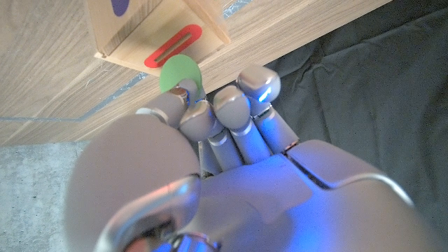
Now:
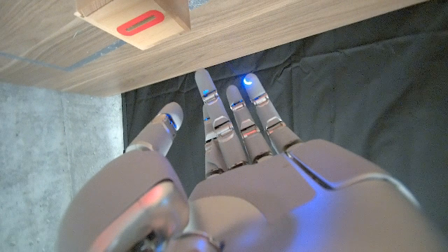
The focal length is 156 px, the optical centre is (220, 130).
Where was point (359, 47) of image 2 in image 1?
[386, 32]
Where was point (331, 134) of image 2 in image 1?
[375, 132]
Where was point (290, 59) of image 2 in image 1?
[309, 61]
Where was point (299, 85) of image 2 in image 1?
[325, 85]
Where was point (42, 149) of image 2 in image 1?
[61, 206]
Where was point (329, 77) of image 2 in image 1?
[358, 71]
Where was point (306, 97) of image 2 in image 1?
[336, 97]
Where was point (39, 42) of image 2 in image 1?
[51, 99]
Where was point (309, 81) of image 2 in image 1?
[336, 80]
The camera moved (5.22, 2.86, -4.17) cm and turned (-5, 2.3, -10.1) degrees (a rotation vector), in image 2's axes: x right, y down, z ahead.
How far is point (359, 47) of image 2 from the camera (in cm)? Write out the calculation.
Match in image 1: (386, 32)
Lens distortion: small, but non-square pixels can throw off triangulation
Estimated depth ~ 43.3 cm
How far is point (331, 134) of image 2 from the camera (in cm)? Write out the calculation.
Match in image 1: (375, 132)
Lens distortion: small
With the camera's turn undone = (375, 132) rotated by (5, -2.3, 10.1) degrees = (361, 144)
Shift in x = 361 - 331 = 30 px
Pixels from centre = 361 - 220 = 141 px
Depth = (focal length * move right - pixels from centre * move ahead) / shift = (156 * 5.22 - 141 * (-4.17)) / 30 = (814.32 - (-587.97)) / 30 = 1402.29 / 30 = 46.7 cm
